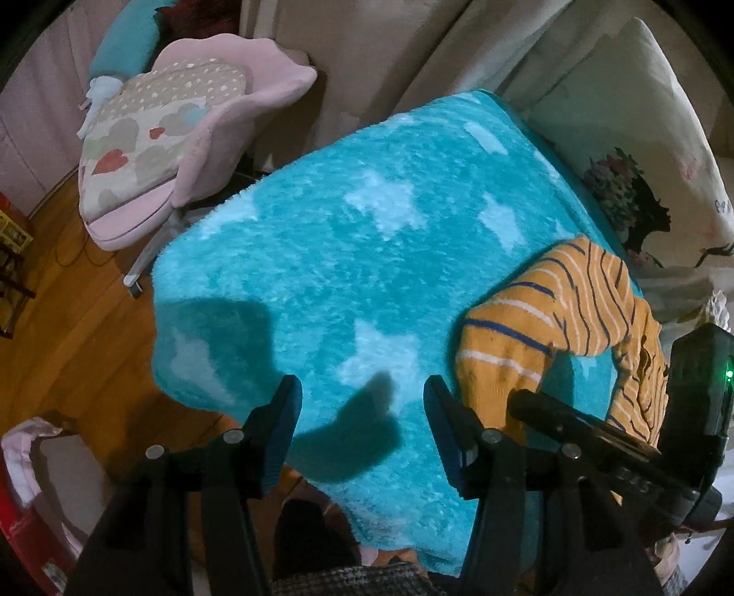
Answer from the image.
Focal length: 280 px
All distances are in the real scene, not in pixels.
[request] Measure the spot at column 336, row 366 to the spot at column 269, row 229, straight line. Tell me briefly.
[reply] Looks like 8.6 cm.
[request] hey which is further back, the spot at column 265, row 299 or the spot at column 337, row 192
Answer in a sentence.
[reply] I think the spot at column 337, row 192.
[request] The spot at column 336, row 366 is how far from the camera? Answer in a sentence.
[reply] Its depth is about 14.4 cm.
